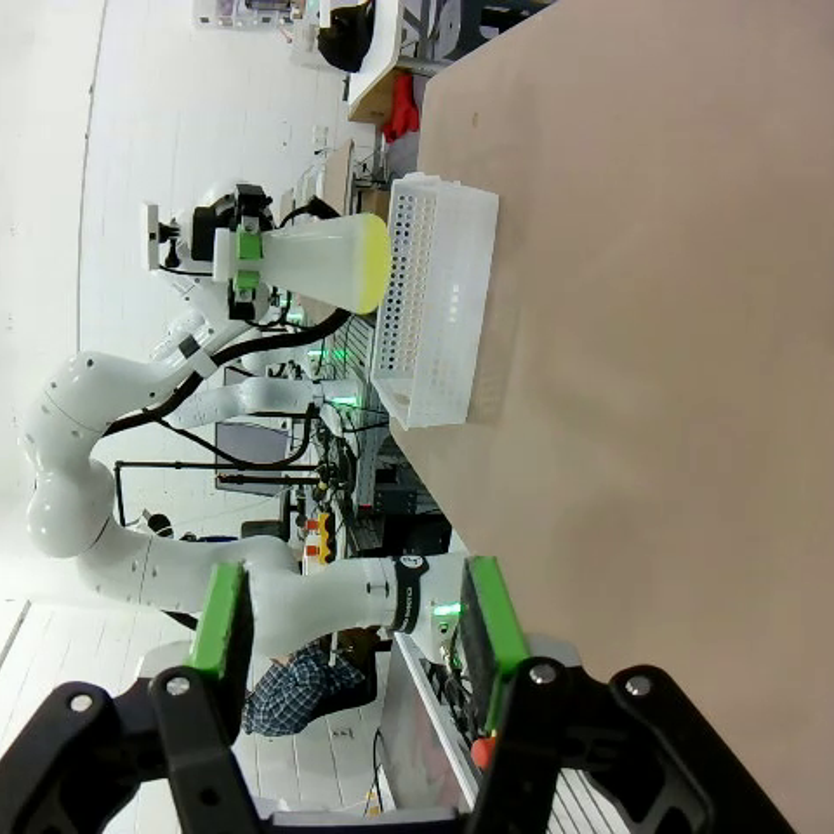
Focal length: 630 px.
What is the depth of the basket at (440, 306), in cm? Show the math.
Physical size: about 27.6 cm
Edge pixels: (415, 425), (449, 181)
Apparent size = sqrt((449 - 415)^2 + (425 - 181)^2) = 246 px
Distance from the camera = focal length * physical size / apparent size = 630 * 27.6 / 246 = 70.7 cm
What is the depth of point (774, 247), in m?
0.27
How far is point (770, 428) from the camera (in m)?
0.28
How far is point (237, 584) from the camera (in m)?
0.13
